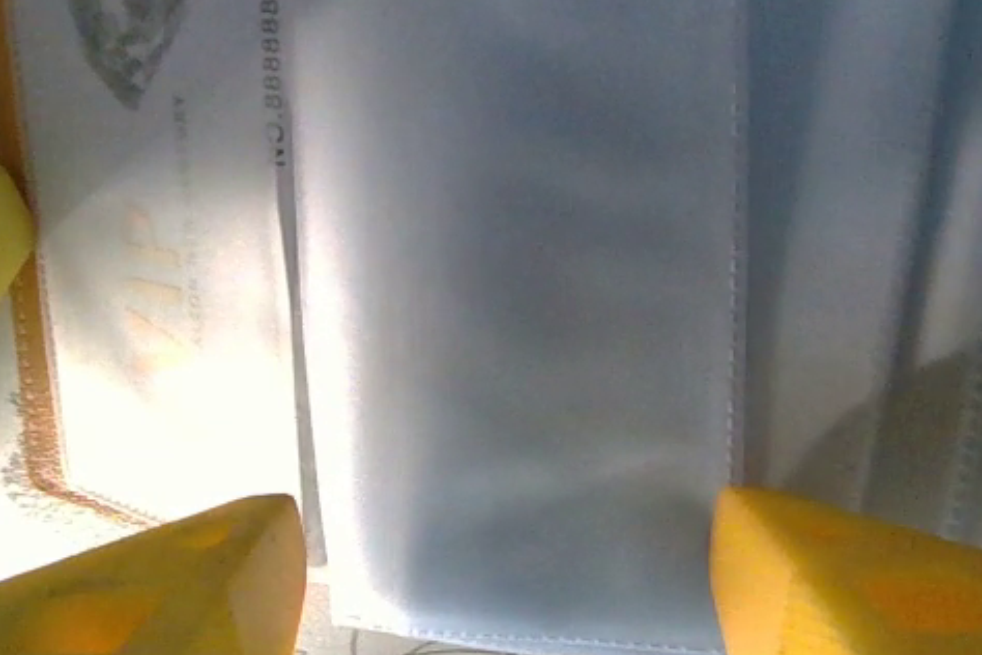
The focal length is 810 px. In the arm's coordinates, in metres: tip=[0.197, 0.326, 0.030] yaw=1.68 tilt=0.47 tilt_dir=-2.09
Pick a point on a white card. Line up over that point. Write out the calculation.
White card: at (162, 245)
Where the gripper would land: (528, 507)
Gap right in the picture ≈ -0.058 m
Gap up in the picture ≈ 0.029 m
Picture right, in the arm's axes = (cos(yaw), sin(yaw)) = (cos(1.68), sin(1.68)) = (-0.109, 0.994)
Picture up, in the arm's axes = (-sin(yaw), cos(yaw)) = (-0.994, -0.109)
Move = gap right * picture right + gap up * picture up = -0.058 * (-0.109, 0.994) + 0.029 * (-0.994, -0.109) = (-0.023, -0.061) m
New position = tip + move = (0.197, 0.326) + (-0.023, -0.061) = (0.174, 0.265) m
Distance to move = sqrt((-0.023)^2 + (-0.061)^2) = 0.065 m
Lined up before the move (within 0.02 m)? 0.065 >= 0.02, so no
